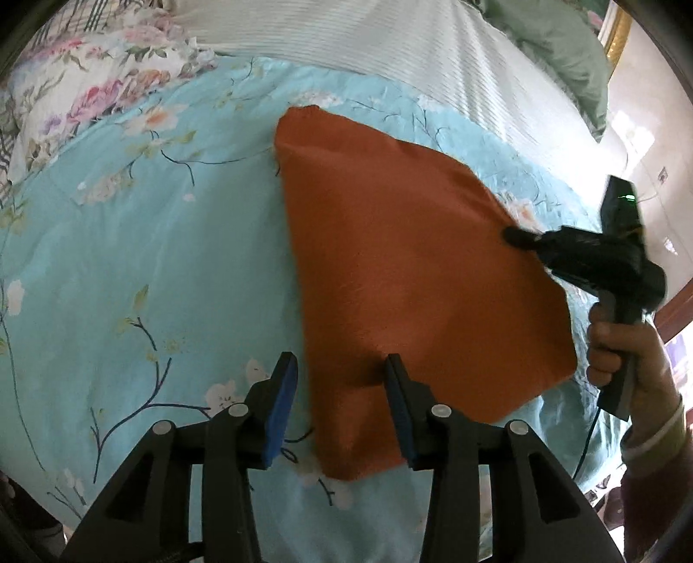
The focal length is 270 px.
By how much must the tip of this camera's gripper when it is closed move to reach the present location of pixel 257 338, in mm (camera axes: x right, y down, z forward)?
(-48, -8, 18)

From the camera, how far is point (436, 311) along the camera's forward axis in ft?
0.530

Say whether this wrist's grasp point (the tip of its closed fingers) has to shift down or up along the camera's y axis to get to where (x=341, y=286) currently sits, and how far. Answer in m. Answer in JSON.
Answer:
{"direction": "up", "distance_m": 0.037}

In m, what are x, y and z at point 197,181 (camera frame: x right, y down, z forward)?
(-0.130, -0.099, 0.203)

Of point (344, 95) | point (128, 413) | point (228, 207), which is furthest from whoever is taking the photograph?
point (344, 95)

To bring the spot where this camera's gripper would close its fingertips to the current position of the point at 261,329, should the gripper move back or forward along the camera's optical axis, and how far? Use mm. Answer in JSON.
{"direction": "forward", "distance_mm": 21}

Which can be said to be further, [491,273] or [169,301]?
[491,273]

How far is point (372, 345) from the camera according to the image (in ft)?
0.435

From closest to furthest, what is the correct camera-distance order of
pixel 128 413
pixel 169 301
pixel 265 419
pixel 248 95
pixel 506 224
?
pixel 265 419, pixel 128 413, pixel 169 301, pixel 506 224, pixel 248 95

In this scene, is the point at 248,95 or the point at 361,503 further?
the point at 248,95

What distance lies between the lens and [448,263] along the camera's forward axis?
184 mm

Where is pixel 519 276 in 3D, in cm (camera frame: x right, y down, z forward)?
(16.3, -1.3, 20.5)

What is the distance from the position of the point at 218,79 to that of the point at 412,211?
40.5cm

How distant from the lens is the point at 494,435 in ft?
0.222

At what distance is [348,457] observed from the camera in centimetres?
10.7

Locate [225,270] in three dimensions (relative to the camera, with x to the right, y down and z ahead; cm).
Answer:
(-7.7, -1.4, 16.6)

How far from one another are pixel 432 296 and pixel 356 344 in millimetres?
65

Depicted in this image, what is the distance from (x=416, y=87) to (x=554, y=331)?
1.721 feet

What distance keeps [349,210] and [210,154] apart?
0.567ft

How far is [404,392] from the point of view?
0.091m

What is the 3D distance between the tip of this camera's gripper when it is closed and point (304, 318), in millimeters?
31

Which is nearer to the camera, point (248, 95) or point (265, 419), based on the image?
point (265, 419)

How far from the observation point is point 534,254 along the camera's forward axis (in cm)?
22.1

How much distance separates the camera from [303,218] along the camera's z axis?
17.1 centimetres

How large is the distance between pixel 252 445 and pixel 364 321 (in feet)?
0.281

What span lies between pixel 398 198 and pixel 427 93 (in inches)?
17.31

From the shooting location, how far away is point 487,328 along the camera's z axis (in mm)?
171
